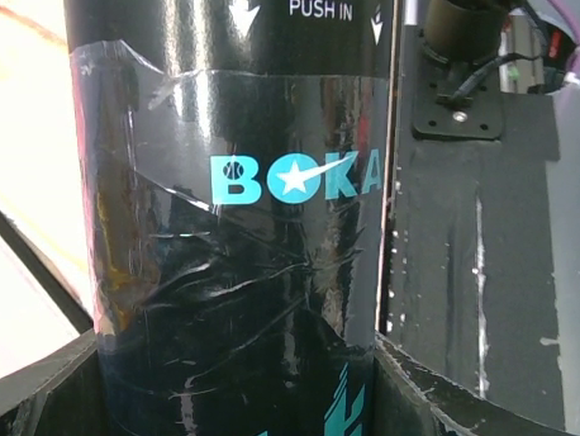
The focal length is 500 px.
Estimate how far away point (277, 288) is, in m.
0.084
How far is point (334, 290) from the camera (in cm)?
9.0
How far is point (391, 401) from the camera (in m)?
0.098
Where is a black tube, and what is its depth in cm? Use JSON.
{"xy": [229, 65], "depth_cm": 7.4}
